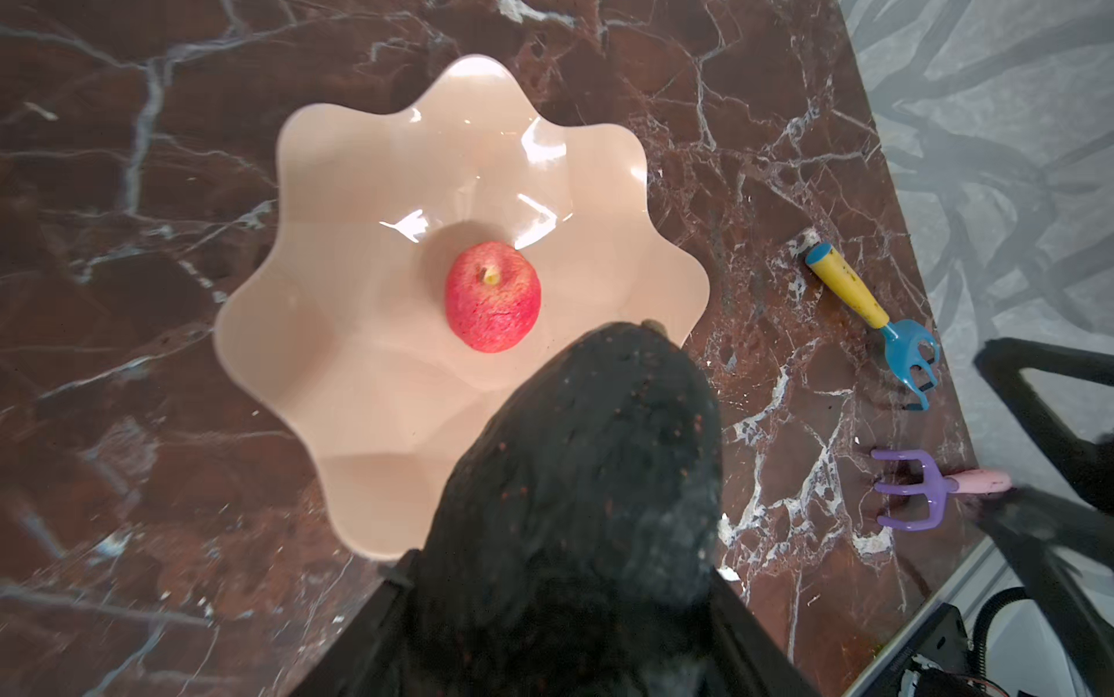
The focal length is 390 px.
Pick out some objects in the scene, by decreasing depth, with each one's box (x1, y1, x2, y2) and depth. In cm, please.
blue yellow toy rake: [805, 243, 939, 411], 39.7 cm
red apple: [445, 242, 541, 353], 21.2 cm
beige scalloped bowl: [215, 56, 709, 559], 20.9 cm

